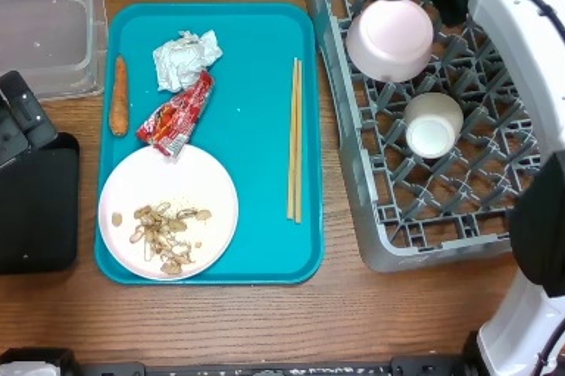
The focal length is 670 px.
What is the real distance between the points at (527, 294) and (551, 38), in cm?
22.0
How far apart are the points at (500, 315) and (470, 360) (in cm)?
9.3
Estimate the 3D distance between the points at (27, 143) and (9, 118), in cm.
2.4
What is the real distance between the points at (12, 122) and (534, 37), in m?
0.411
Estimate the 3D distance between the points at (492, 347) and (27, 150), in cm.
48.4
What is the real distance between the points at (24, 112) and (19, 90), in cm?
2.0
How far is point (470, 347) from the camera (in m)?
0.717
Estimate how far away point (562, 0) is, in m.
0.531
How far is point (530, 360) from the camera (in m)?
0.628
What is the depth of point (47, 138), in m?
0.556
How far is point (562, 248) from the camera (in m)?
0.474
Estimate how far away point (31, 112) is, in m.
0.556
